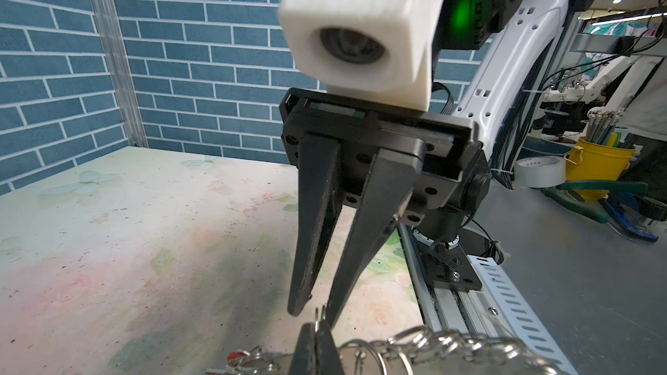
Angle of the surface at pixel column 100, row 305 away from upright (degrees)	90 deg
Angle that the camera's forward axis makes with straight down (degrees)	64 deg
